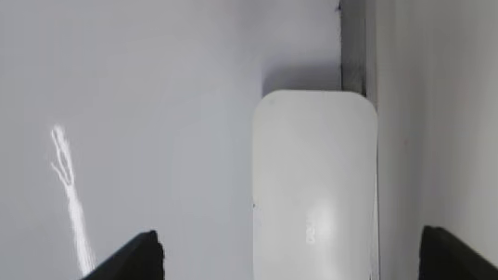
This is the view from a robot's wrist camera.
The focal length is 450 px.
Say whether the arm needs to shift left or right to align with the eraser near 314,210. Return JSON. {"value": "right"}
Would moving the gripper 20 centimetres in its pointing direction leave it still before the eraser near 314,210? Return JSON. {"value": false}
